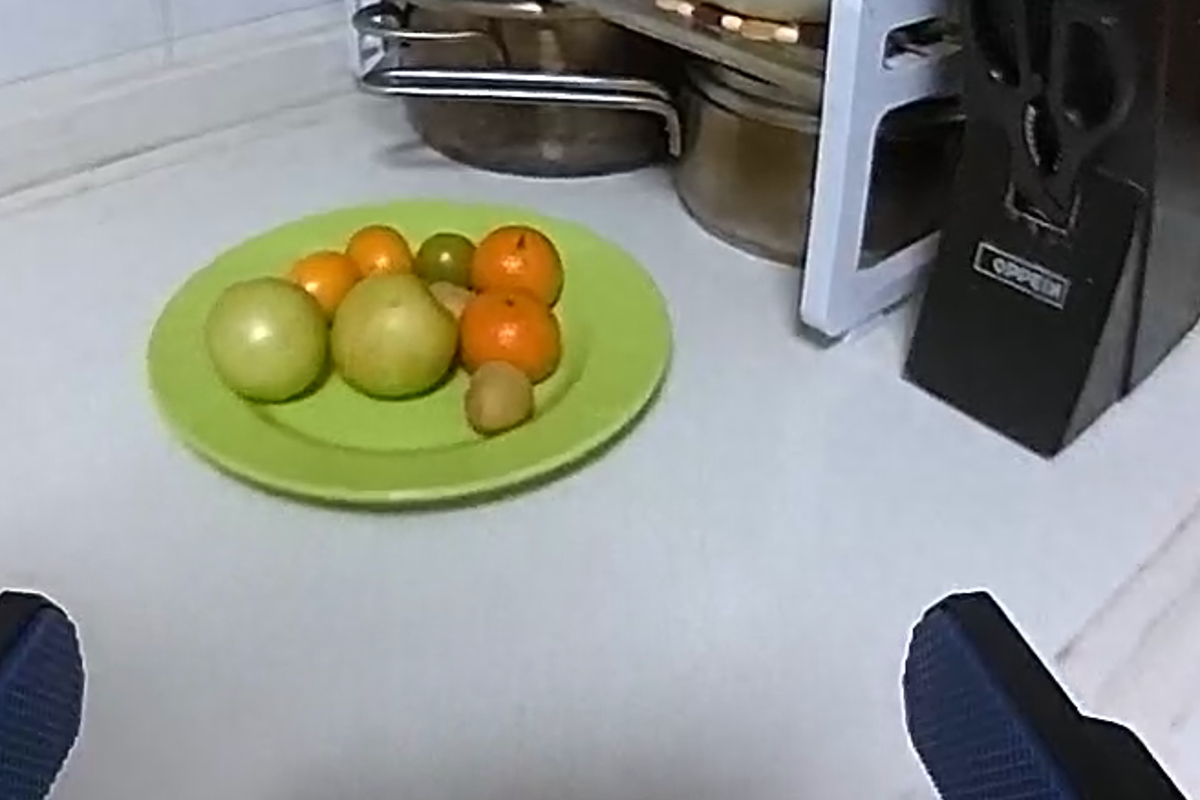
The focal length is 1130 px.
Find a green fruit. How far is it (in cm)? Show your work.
Position in the image: (258, 335)
Edges: (266, 279), (266, 401)
Size in pixels = 401 − 279 = 122 px
Physical size ≈ 4.9 cm
Depth = focal length × physical size ÷ size in pixels = 1130 × 4.9 ÷ 122 = 45.4 cm
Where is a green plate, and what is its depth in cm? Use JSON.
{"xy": [341, 443], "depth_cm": 43.7}
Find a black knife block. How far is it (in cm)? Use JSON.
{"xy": [1041, 328], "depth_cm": 40.8}
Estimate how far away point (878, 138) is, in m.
0.484
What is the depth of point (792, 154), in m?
0.527
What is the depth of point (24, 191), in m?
0.656
